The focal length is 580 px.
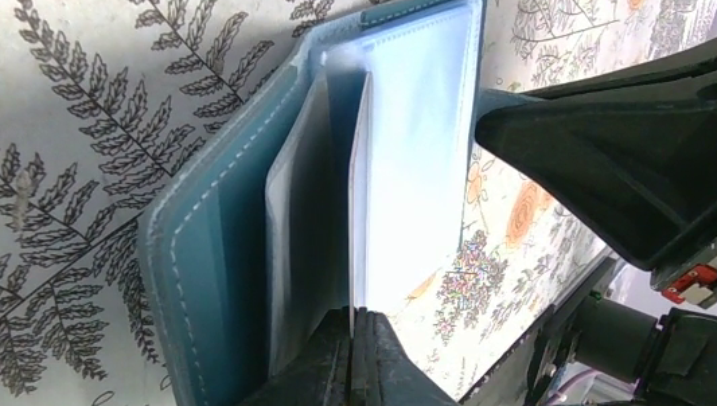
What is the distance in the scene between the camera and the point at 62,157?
9.8 cm

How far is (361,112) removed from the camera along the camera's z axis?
0.146 m

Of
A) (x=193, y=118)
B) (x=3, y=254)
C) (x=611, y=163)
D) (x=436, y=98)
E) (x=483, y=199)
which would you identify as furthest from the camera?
(x=483, y=199)

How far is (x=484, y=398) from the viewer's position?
0.368 meters

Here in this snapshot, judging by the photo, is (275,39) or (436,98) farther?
(436,98)

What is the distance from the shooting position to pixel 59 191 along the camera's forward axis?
3.91 inches

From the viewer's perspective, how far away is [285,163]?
0.396ft

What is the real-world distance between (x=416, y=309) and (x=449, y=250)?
0.037 metres

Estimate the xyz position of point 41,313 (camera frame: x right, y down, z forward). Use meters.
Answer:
(-0.057, 0.020, 0.102)

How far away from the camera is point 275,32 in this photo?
0.129 metres

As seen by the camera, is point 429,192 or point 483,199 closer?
point 429,192

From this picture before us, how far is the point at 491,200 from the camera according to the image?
0.888 feet

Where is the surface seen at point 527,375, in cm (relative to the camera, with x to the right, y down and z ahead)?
(13.3, 13.6, 44.4)

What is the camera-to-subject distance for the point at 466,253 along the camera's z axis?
0.863 ft

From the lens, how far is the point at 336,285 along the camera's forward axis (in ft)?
0.505

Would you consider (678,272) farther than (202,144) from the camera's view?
Yes

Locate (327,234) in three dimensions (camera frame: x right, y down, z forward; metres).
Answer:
(-0.008, 0.008, 0.148)

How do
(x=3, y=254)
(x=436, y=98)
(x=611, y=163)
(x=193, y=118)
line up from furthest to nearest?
1. (x=611, y=163)
2. (x=436, y=98)
3. (x=193, y=118)
4. (x=3, y=254)

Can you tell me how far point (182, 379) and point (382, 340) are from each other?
0.039 metres

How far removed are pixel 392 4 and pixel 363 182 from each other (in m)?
0.047

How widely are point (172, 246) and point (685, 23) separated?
56.1 cm

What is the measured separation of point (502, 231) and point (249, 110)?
0.661 ft
